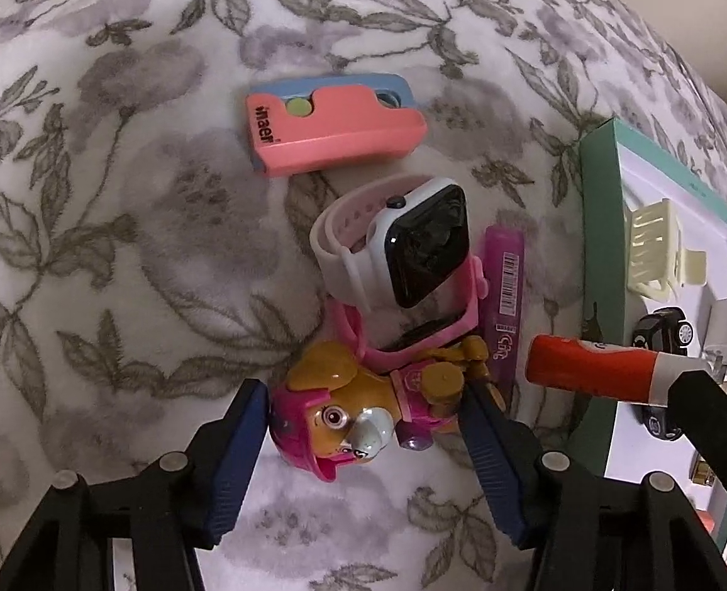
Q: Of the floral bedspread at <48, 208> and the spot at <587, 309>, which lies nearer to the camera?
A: The closer one is the floral bedspread at <48, 208>.
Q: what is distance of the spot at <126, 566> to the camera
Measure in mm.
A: I'd estimate 110 millimetres.
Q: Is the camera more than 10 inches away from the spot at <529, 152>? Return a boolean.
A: false
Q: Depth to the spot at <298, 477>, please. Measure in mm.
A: Its depth is about 135 millimetres.
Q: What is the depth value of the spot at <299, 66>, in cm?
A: It's 15.7 centimetres away.
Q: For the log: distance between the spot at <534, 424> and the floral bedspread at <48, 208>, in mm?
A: Looks like 239 millimetres.
